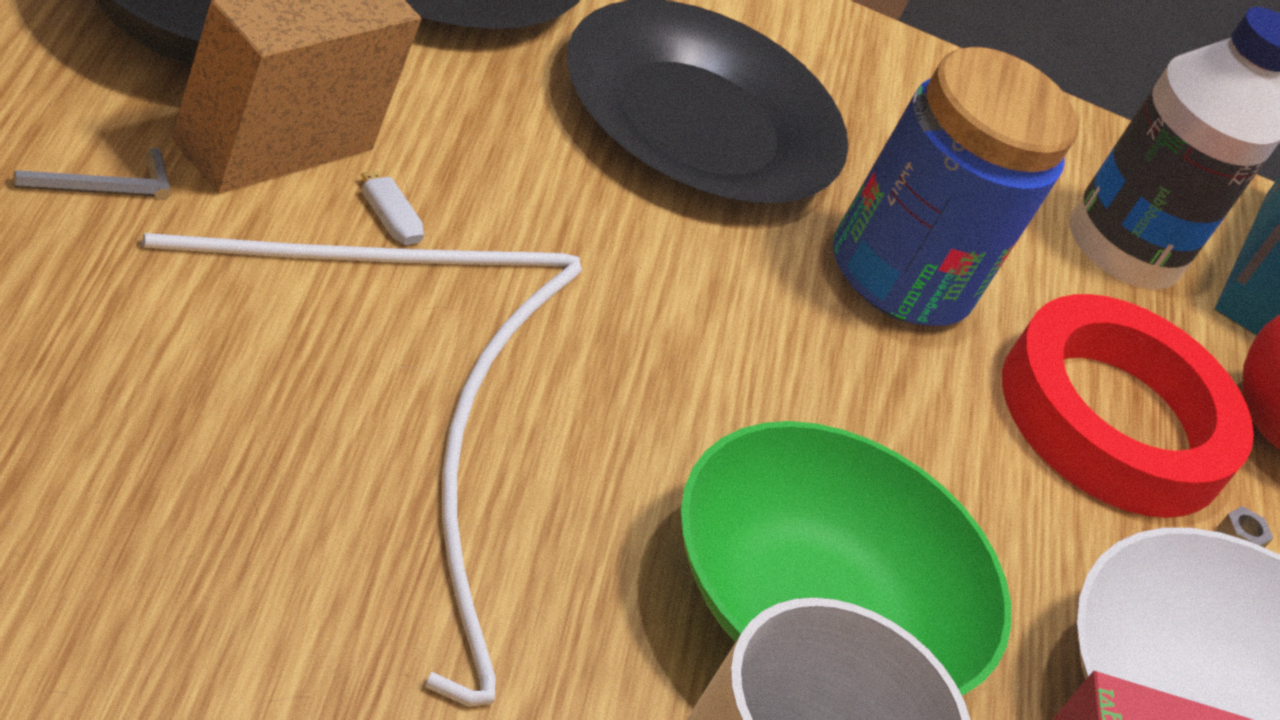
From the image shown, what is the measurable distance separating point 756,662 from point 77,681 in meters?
0.217

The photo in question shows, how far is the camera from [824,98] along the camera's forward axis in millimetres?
1069

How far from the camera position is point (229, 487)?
0.792 metres

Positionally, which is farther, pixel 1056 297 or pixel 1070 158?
pixel 1070 158

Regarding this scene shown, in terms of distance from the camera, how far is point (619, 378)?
90.5cm

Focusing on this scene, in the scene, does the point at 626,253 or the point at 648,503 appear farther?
the point at 626,253

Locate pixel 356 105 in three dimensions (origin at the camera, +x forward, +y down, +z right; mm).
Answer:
(914, -104, -116)

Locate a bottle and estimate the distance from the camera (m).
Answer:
(1185,157), 1.033 m

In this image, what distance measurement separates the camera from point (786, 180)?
1.019 metres

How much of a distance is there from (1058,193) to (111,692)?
581mm

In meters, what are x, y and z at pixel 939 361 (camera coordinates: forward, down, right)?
(0.987, 0.001, 0.132)

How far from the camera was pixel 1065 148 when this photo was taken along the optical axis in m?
0.938

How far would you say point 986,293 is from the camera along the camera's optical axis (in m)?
1.035

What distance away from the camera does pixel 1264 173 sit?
8.716 ft

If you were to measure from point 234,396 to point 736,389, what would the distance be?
0.706ft

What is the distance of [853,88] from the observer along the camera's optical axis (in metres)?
1.114

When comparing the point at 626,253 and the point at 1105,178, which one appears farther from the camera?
the point at 1105,178

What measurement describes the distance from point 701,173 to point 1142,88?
1801 millimetres
